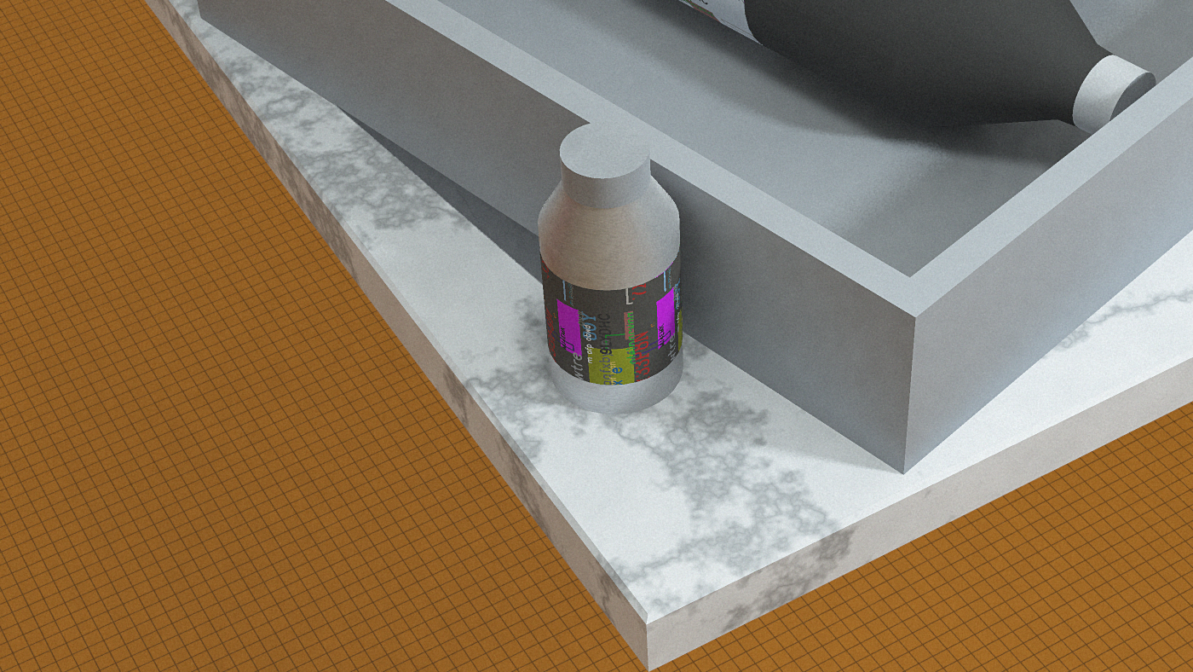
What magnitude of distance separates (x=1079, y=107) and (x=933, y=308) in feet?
0.490

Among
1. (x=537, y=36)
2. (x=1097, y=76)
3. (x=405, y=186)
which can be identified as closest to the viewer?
(x=1097, y=76)

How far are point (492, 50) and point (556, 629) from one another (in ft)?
3.301

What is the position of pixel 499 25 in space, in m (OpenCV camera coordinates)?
(-0.042, -0.135, 0.947)

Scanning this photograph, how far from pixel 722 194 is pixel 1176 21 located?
0.928 feet

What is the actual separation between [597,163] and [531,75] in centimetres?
9.2

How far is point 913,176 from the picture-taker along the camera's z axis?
0.862m

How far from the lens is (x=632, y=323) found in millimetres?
750

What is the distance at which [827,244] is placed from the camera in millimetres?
728

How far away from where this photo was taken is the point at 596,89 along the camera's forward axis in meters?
0.911

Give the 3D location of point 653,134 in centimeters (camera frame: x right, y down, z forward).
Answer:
(2.0, -7.1, 77.4)

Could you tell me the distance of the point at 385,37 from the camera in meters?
0.855

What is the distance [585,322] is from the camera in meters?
0.751

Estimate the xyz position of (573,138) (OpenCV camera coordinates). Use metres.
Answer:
(-0.008, -0.066, 0.731)

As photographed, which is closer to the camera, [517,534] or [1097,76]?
[1097,76]

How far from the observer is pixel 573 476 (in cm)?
76.0

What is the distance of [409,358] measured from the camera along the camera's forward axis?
199.2cm

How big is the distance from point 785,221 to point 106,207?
5.030ft

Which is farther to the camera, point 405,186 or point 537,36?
point 537,36

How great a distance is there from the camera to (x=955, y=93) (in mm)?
833

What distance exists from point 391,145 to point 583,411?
173 millimetres

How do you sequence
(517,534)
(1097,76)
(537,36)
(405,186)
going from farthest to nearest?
(517,534) > (537,36) > (405,186) > (1097,76)
